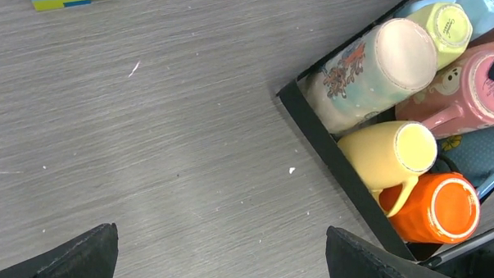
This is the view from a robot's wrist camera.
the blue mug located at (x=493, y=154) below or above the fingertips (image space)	Above
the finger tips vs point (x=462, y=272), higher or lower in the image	Higher
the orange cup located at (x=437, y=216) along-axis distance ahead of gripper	15.3 centimetres
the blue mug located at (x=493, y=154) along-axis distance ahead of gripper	22.1 centimetres
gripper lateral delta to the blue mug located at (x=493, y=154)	Right 32.3 centimetres
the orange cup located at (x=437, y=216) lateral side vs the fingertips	Right
